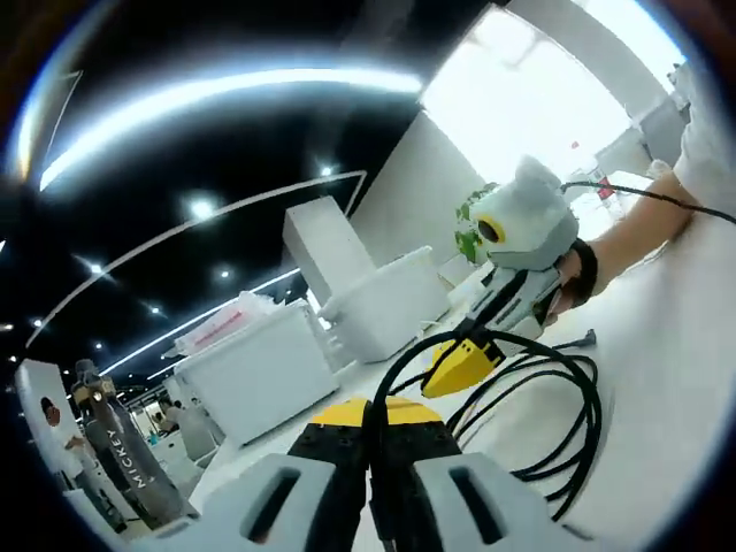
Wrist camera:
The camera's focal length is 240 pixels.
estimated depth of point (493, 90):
1729 mm
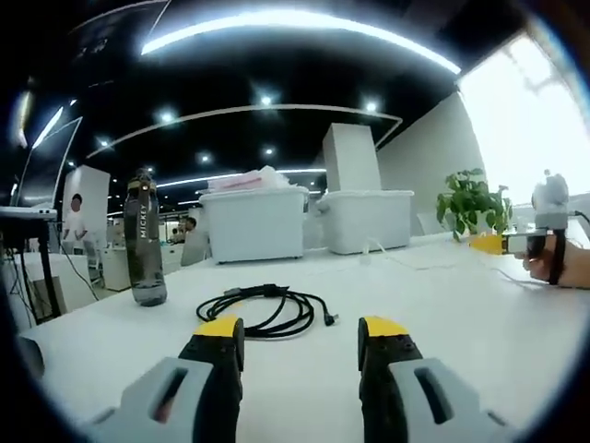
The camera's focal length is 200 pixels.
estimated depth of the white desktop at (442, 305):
188 mm
